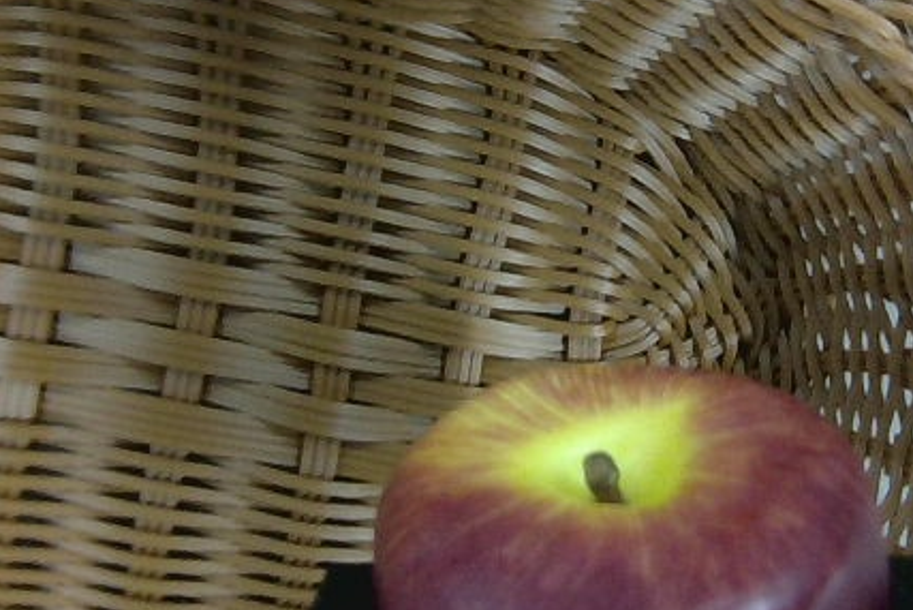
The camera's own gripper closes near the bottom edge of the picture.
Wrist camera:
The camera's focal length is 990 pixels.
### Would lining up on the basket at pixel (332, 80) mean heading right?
No.

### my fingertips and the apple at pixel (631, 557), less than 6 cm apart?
Yes.

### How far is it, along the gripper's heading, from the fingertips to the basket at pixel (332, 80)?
The basket at pixel (332, 80) is 7.5 cm ahead.

